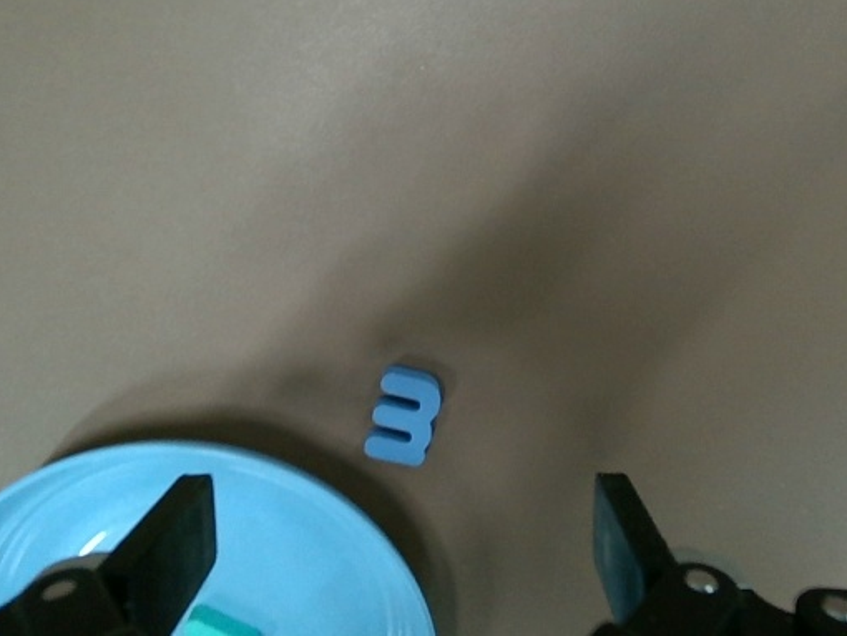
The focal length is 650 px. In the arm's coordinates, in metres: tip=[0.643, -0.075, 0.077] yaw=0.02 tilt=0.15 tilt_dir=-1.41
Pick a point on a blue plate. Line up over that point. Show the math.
Blue plate: at (293, 555)
Going straight down, the gripper lands at: (415, 355)
Gap right in the picture: about -0.051 m
Gap up in the picture: about -0.080 m
Picture right, in the arm's axes = (cos(yaw), sin(yaw)) = (cos(0.02), sin(0.02)) = (1.000, 0.020)
Picture up, in the arm's axes = (-sin(yaw), cos(yaw)) = (-0.020, 1.000)
Move = gap right * picture right + gap up * picture up = -0.051 * (1.000, 0.020) + (-0.080) * (-0.020, 1.000) = (-0.049, -0.081) m
Target = tip + move = (0.643, -0.075) + (-0.049, -0.081) = (0.594, -0.156) m
Distance to move = sqrt((-0.049)^2 + (-0.081)^2) = 0.095 m
Lined up already (within 0.02 m)? 0.095 >= 0.02, so no
